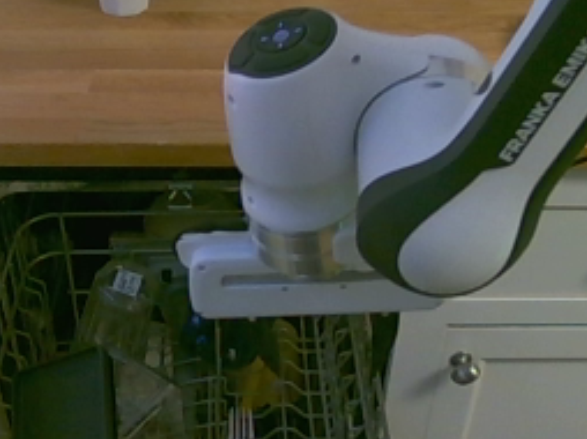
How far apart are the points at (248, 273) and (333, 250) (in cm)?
8.9
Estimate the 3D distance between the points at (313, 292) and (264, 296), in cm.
3.8
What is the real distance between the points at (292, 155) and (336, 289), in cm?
16.1
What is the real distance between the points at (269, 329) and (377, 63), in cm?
27.0
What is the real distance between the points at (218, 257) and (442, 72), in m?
0.220
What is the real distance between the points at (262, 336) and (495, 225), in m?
0.295
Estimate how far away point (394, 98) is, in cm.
55.6
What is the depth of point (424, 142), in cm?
51.6
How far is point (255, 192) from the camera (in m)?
0.614
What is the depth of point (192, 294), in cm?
72.0
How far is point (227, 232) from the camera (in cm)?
68.1
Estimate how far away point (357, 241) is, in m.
0.629
